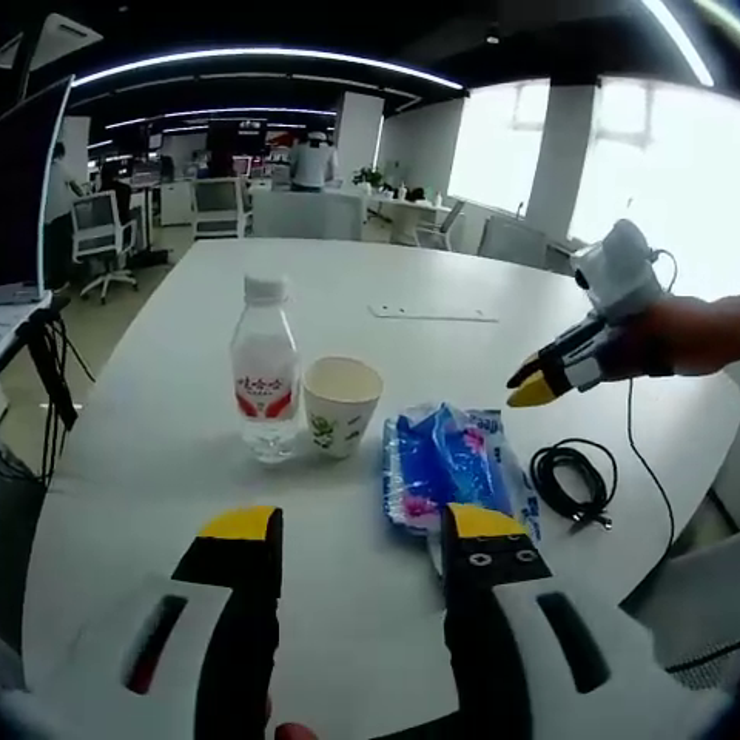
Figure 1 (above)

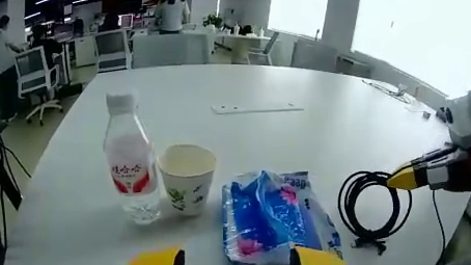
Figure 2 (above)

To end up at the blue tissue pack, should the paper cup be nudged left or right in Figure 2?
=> Right.
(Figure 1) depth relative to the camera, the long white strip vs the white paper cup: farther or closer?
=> Farther.
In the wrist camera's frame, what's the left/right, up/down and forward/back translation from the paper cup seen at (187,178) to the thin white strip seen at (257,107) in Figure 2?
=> 116 mm to the right, 166 mm up, 391 mm forward.
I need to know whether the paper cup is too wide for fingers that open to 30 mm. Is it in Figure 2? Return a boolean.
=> True
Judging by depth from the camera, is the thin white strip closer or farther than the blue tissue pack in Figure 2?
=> Farther.
